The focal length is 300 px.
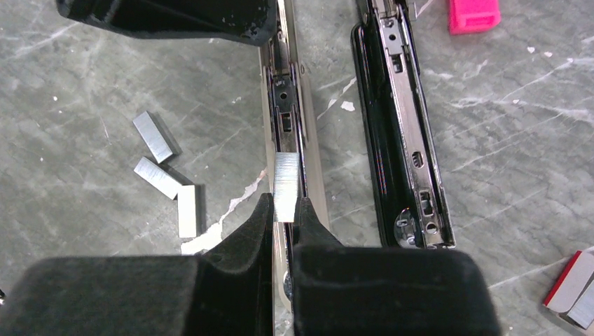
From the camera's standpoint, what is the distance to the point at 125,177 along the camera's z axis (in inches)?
8.15

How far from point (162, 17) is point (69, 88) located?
165 mm

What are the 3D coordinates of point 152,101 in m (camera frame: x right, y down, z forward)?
(-0.104, -0.045, 0.210)

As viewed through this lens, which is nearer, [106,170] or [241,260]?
[241,260]

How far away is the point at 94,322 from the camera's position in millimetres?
30

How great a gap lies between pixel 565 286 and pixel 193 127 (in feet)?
0.801

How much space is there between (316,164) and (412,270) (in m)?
0.161

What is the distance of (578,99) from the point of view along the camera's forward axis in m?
0.187

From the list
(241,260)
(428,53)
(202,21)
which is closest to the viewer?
(241,260)

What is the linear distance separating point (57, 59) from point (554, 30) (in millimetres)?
341

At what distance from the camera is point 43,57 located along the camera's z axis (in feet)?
0.722

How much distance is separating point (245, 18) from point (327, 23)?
95mm

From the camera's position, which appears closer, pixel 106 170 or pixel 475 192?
pixel 475 192

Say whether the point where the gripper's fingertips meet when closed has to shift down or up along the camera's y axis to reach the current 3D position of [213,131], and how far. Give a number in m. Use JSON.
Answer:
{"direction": "up", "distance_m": 0.042}

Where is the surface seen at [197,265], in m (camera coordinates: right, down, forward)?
(-0.014, 0.013, 0.040)

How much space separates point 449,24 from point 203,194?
19.6 centimetres

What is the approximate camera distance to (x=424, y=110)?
0.166 m

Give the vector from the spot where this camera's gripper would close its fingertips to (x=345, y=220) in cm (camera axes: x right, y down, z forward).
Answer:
(3.3, 1.5, 4.3)

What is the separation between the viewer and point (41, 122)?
8.49 inches

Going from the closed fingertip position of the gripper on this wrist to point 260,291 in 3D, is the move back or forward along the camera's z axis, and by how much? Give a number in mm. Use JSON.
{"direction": "back", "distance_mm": 67}

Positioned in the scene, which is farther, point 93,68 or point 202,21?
point 93,68

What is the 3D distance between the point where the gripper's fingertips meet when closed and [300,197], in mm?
6

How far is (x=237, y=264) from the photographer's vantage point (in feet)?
0.229

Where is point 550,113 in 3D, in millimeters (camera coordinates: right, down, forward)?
(155, -33, 188)

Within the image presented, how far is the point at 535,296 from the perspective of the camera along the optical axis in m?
0.179

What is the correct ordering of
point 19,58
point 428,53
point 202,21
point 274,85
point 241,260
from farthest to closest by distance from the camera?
point 19,58, point 428,53, point 274,85, point 202,21, point 241,260

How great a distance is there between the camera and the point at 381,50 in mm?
169
